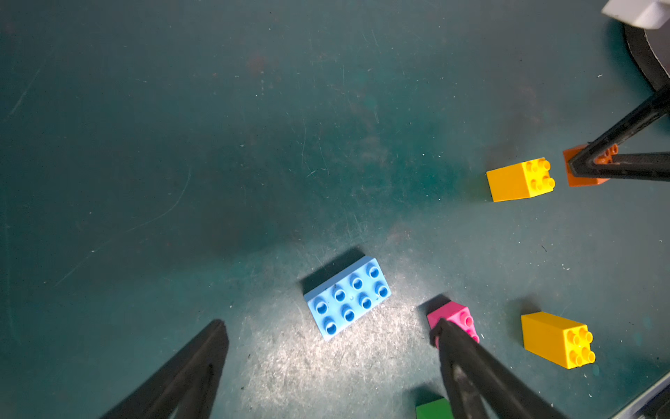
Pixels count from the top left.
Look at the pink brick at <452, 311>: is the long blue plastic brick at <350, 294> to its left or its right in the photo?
Left.
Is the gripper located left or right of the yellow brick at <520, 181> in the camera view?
Left.
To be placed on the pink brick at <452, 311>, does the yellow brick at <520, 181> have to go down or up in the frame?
Down.
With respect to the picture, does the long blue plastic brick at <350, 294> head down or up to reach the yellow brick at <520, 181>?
Up.
